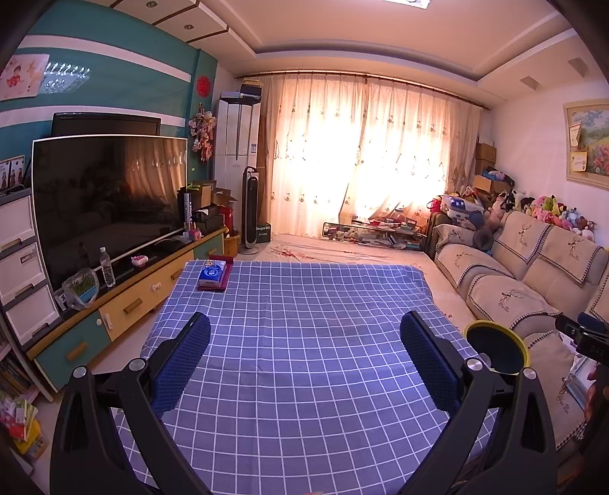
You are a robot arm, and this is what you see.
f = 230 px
(1) Can you tell how far the red tray at x=226, y=275 is from the camera?
Solution: It's about 1.8 ft away.
(2) closer one? the blue checked tablecloth at x=304, y=304 / the TV at x=110, y=201
Solution: The blue checked tablecloth, by the look of it.
(3) Find the distance between the surface at x=340, y=203 and the camera.
Solution: About 9.7 ft from the camera.
(4) Please tell me the depth of the surface at x=292, y=166 as seen from the camera.
Solution: It's roughly 9.5 ft from the lens.
